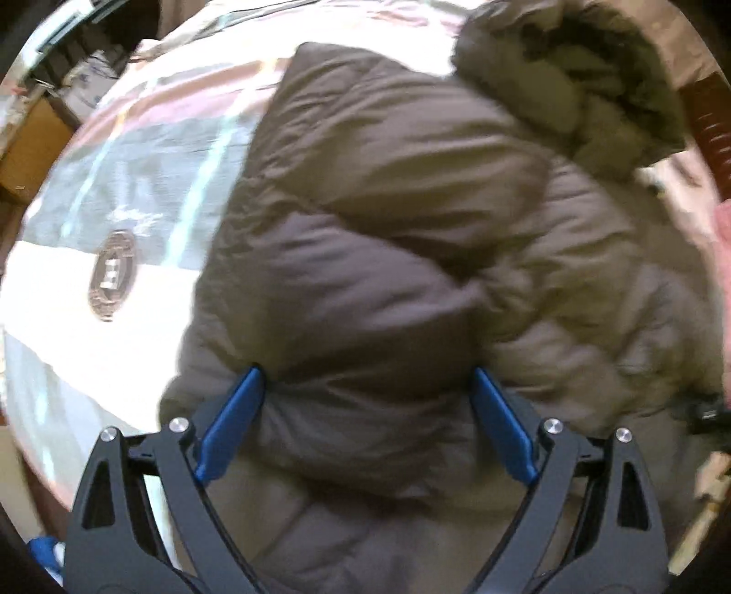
### Distance of the big olive-brown puffer jacket located at x=411, y=220 from the lens in cm?
10.5 centimeters

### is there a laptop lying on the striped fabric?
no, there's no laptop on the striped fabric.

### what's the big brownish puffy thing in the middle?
a puffer jacket

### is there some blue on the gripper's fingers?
yes, on both of them

